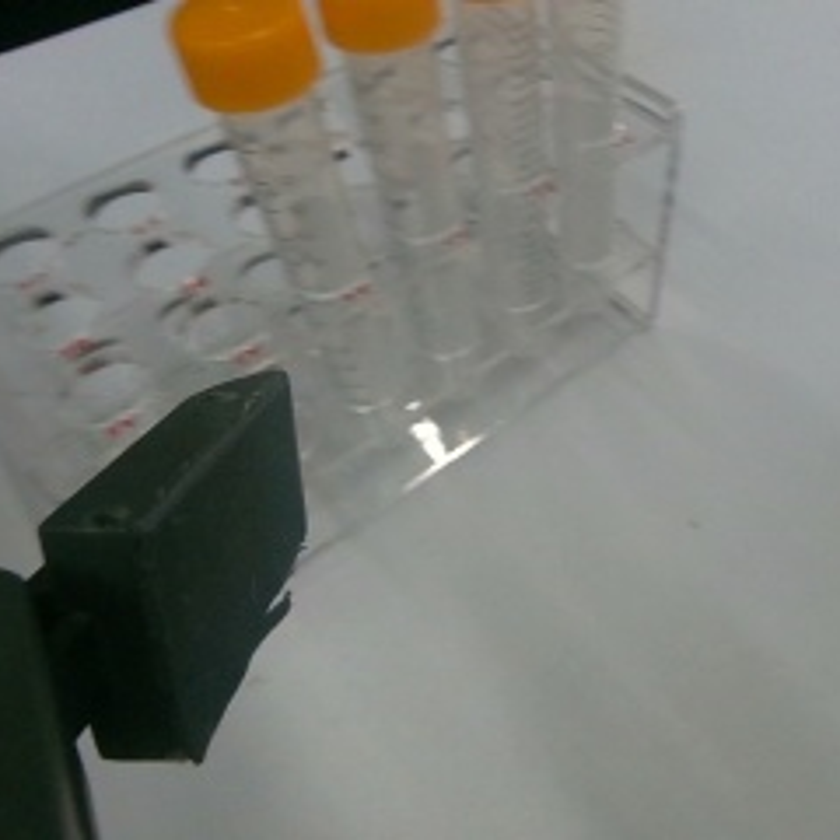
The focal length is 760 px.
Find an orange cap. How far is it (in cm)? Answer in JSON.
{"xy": [243, 40], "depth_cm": 10.8}
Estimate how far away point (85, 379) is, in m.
0.141
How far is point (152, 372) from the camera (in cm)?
14.2
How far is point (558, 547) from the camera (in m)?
0.192
